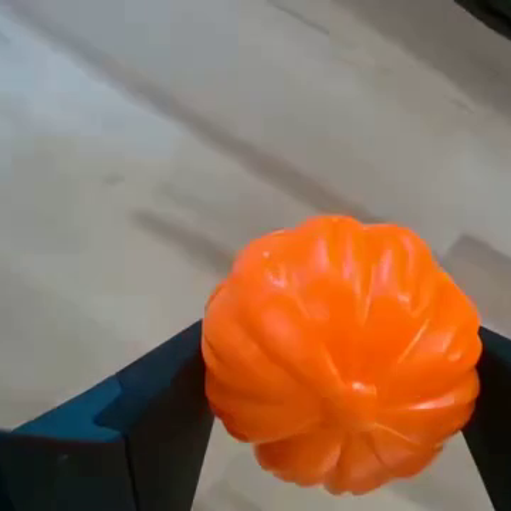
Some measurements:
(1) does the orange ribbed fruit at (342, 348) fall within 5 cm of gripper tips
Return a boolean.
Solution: True
